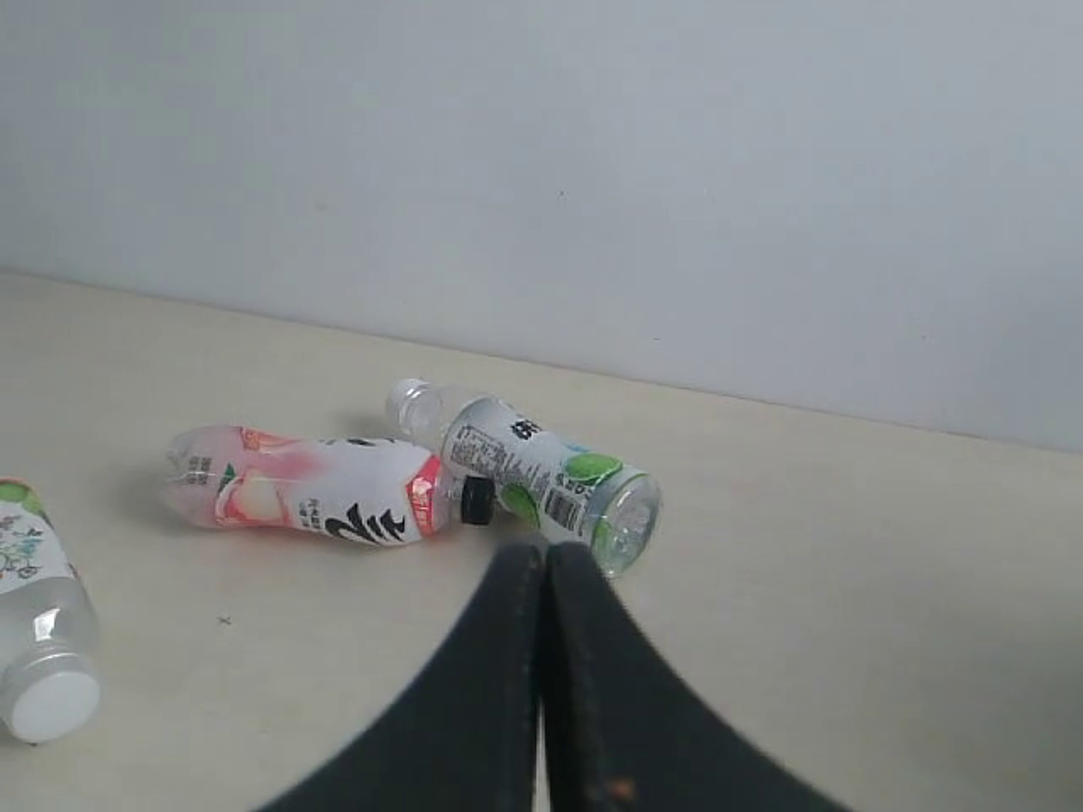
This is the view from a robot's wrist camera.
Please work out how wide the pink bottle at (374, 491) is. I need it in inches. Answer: About 2.3 inches.
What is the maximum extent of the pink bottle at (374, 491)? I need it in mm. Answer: It's 202 millimeters long.
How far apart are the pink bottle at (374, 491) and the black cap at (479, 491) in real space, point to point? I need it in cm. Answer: I get 6.6 centimeters.
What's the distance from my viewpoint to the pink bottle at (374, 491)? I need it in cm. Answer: It's about 51.0 centimeters away.
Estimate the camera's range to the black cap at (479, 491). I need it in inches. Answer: Close to 20.9 inches.
